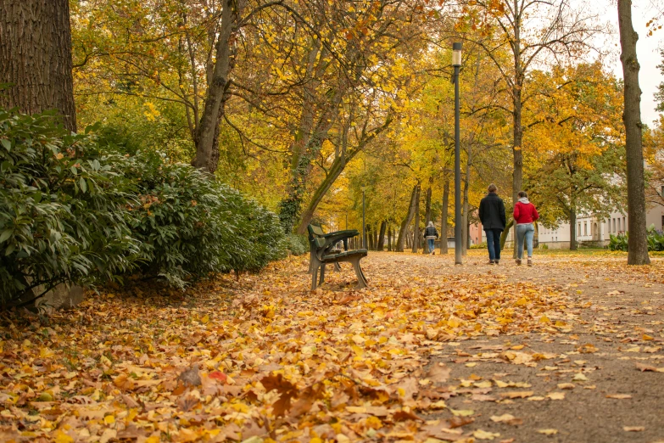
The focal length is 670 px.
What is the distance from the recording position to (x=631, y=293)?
8492mm

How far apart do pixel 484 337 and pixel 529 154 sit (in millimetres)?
30613

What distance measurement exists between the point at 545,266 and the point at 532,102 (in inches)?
328

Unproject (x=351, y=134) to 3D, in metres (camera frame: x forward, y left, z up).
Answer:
(26.73, -0.78, 3.49)

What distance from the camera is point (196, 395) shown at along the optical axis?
13.5ft

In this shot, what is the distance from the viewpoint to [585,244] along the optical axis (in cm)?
5734

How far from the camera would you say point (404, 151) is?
3456cm

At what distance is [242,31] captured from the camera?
1499 centimetres

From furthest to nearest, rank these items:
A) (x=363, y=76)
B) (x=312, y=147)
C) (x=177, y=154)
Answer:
(x=312, y=147), (x=177, y=154), (x=363, y=76)

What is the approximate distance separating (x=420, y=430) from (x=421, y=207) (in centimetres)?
4674

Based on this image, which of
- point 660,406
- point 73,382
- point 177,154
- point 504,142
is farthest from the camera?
point 504,142

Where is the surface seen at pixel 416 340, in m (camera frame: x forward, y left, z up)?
(5.43, -0.69, -0.97)

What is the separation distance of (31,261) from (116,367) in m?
1.10

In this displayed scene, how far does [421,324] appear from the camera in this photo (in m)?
6.18

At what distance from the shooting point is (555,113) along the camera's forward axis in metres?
22.2

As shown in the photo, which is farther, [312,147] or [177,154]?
[312,147]

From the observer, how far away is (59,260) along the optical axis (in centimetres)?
545

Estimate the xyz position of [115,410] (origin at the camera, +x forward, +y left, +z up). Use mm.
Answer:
(4062, 1318, -1150)

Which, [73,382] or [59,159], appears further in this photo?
[59,159]

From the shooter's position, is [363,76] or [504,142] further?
[504,142]

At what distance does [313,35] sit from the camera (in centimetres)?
1202

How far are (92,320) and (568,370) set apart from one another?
5.34 m

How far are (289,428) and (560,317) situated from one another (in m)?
3.95
